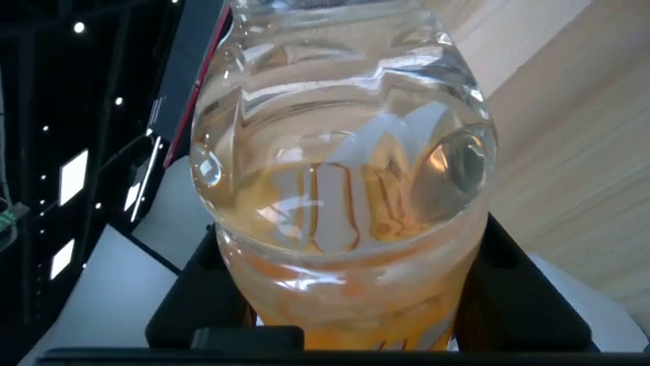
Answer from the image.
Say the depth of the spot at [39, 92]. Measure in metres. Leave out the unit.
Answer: 2.792
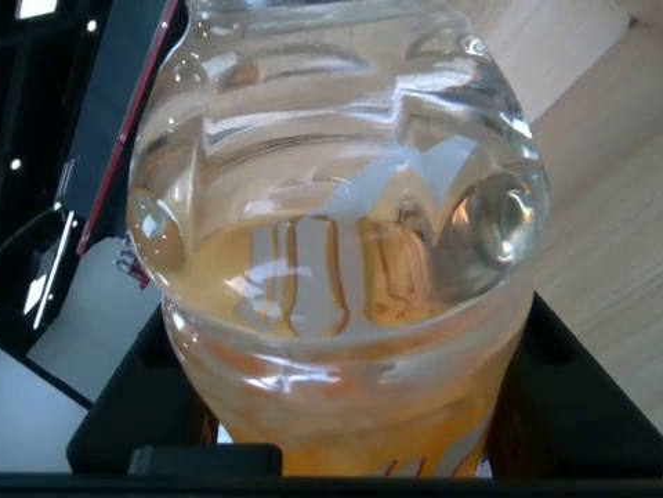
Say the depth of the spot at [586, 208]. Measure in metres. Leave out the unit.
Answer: 0.317
